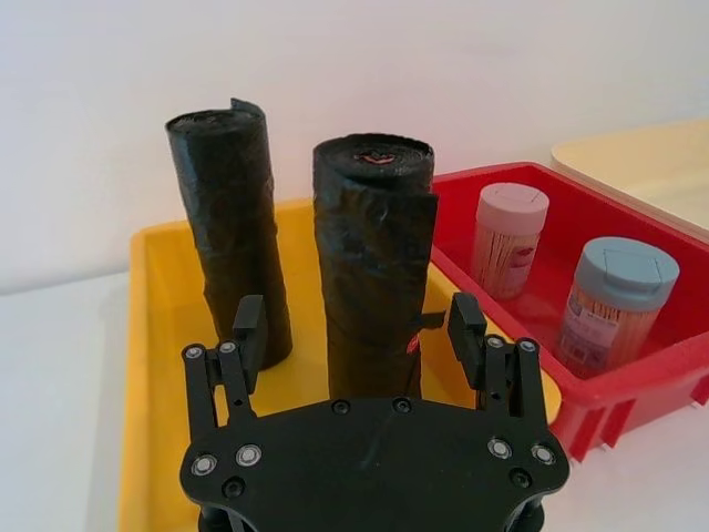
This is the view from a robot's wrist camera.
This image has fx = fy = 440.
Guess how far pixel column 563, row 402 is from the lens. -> Approx. 8 in
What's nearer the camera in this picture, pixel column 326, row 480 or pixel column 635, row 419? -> Pixel column 326, row 480
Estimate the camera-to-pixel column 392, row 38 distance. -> Approx. 15 in
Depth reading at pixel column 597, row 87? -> Approx. 19 in
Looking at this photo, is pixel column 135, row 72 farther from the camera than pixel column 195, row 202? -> Yes
